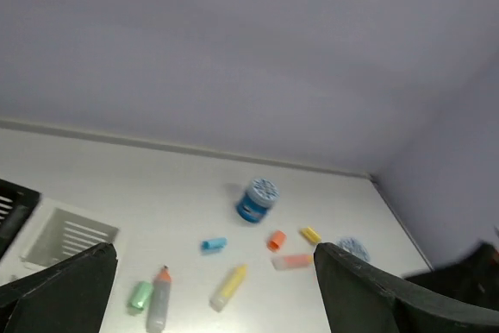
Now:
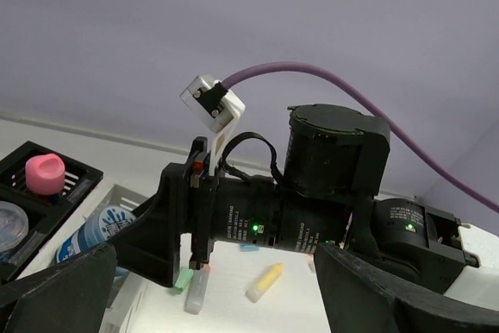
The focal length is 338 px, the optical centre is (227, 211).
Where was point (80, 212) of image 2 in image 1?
[15, 251]
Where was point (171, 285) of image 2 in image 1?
moved
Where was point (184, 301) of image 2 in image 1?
[145, 321]
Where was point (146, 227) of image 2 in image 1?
moved
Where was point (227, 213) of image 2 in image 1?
moved
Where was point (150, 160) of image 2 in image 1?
[97, 156]
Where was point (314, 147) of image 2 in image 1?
moved
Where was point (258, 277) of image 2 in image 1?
[221, 282]
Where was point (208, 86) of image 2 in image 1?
moved
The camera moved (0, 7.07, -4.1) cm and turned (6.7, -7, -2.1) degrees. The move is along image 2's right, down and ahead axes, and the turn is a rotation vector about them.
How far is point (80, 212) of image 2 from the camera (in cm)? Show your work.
Match in image 1: (15, 251)
Lens distortion: small
Corrected for the turn = (15, 251) rotated by (-6.7, 7, 2.1) degrees = (63, 281)
Shift in y = 281 - 212 = 69 px
Pixels from centre = 281 - 211 = 70 px
Depth = (focal length * move down - pixels from centre * move ahead) / shift = (338 * 7.07 - 70 * (-4.1)) / 69 = (2389.66 - (-287)) / 69 = 2676.66 / 69 = 38.8 cm
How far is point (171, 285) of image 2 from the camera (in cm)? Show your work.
Match in image 1: it moved, so can't triangulate
Depth ~ 27.3 cm
